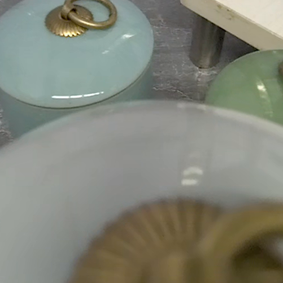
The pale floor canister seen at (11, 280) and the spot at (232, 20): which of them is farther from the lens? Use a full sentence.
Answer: Given the pale floor canister seen at (11, 280) and the spot at (232, 20), the farther one from the lens is the spot at (232, 20).
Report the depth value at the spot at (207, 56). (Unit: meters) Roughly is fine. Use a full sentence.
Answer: Looking through the camera, the spot at (207, 56) is about 0.28 m away.
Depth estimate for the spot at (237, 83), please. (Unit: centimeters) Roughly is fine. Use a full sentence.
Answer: The spot at (237, 83) has a depth from the camera of 16 cm.
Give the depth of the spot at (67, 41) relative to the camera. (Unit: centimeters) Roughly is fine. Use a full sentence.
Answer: In camera coordinates, the spot at (67, 41) has a depth of 16 cm.
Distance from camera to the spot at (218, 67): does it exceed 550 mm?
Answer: no
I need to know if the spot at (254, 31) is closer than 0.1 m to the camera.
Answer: no
